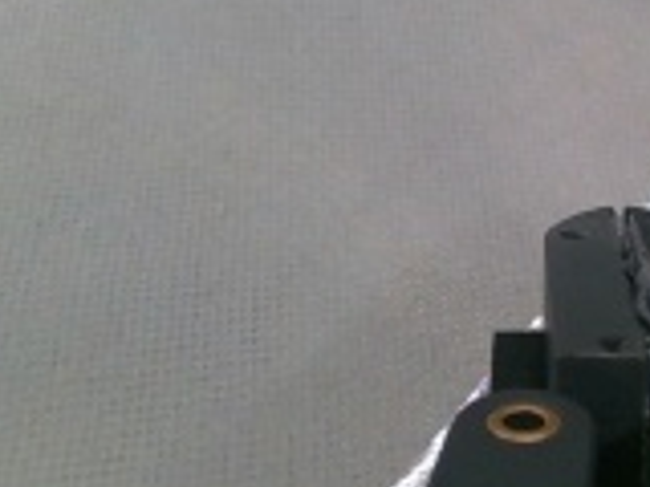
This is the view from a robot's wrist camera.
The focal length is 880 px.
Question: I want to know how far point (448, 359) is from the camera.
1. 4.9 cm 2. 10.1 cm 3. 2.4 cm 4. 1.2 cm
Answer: 2.

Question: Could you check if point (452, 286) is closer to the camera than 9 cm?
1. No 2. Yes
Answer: 1.

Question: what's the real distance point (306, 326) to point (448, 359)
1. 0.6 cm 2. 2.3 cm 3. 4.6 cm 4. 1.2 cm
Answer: 2.

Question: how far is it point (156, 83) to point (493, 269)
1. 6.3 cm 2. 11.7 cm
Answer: 1.

